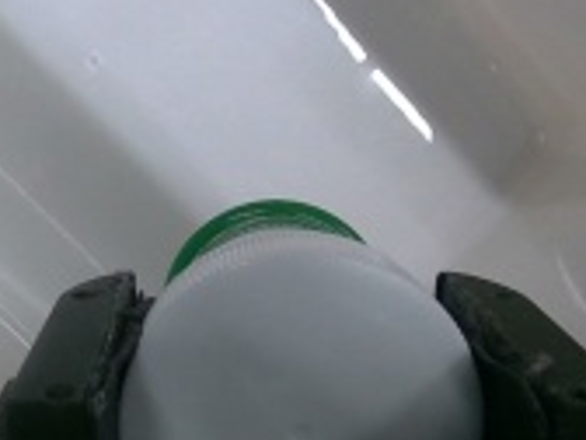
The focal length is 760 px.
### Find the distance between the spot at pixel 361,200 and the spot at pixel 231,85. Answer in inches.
1.9 inches.

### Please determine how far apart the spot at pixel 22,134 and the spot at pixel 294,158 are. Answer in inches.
3.1 inches.

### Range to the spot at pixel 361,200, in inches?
8.6 inches.

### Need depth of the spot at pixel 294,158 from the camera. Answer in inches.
8.5 inches.

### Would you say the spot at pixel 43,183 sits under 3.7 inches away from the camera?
No.

